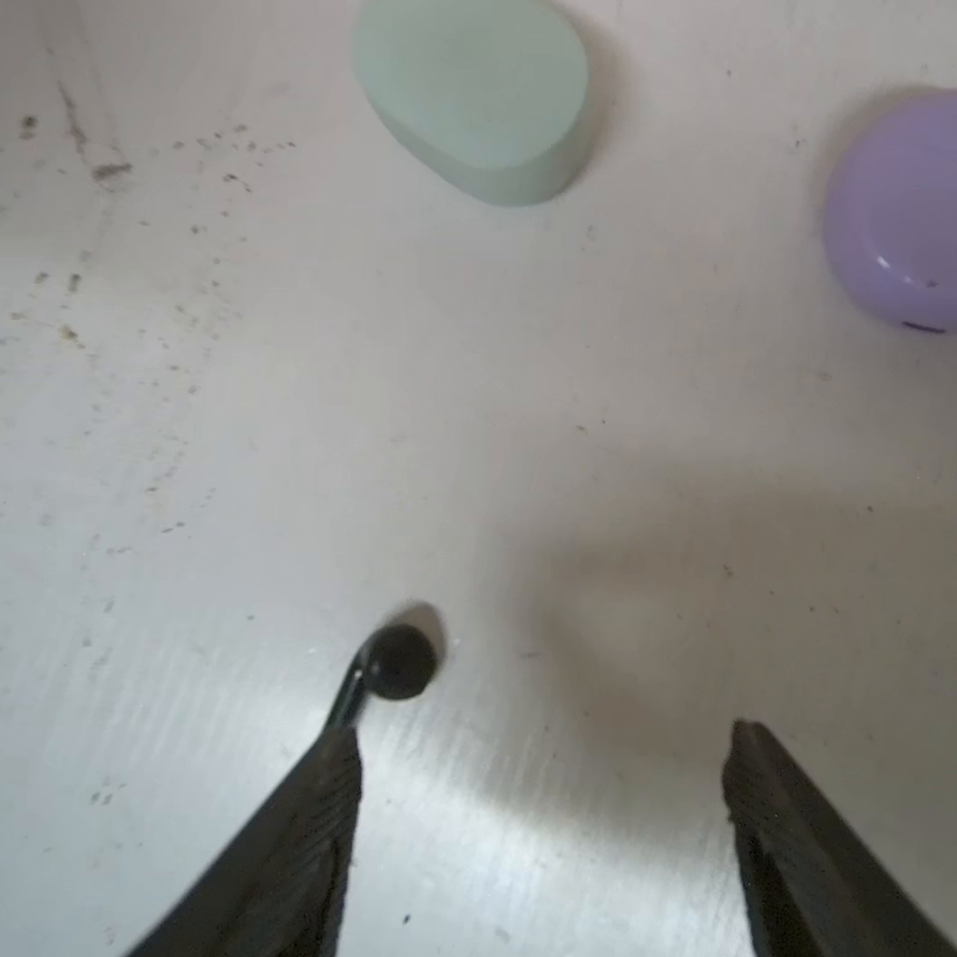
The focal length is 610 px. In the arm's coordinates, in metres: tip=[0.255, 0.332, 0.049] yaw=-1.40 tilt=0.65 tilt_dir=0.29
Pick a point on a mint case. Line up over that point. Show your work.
Mint case: pixel (470, 82)
Where the gripper would land: (555, 683)
Offset right in the picture ≈ -0.016 m
Offset up in the picture ≈ 0.126 m
Picture right, in the arm's axes = (cos(yaw), sin(yaw)) = (cos(-1.40), sin(-1.40)) = (0.170, -0.985)
Picture up, in the arm's axes = (-sin(yaw), cos(yaw)) = (0.985, 0.170)
Move = offset right × picture right + offset up × picture up = -0.016 × (0.170, -0.985) + 0.126 × (0.985, 0.170) = (0.121, 0.037) m
Target = tip + move = (0.255, 0.332) + (0.121, 0.037) = (0.376, 0.369) m
Distance to move = √(0.121² + 0.037²) = 0.127 m
Lined up before the move (within 0.02 m)? 0.127 ≥ 0.02, so no
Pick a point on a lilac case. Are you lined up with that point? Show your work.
Lilac case: pixel (951, 209)
Where the gripper would land: (555, 683)
Offset right in the picture ≈ 0.084 m
Offset up in the picture ≈ 0.093 m
Picture right, in the arm's axes = (cos(yaw), sin(yaw)) = (cos(-1.40), sin(-1.40)) = (0.170, -0.985)
Picture up, in the arm's axes = (-sin(yaw), cos(yaw)) = (0.985, 0.170)
Move = offset right × picture right + offset up × picture up = 0.084 × (0.170, -0.985) + 0.093 × (0.985, 0.170) = (0.106, -0.067) m
Target = tip + move = (0.255, 0.332) + (0.106, -0.067) = (0.361, 0.265) m
Distance to move = √(0.106² + (-0.067)²) = 0.125 m
Lined up (within 0.02 m)? 0.125 ≥ 0.02, so no
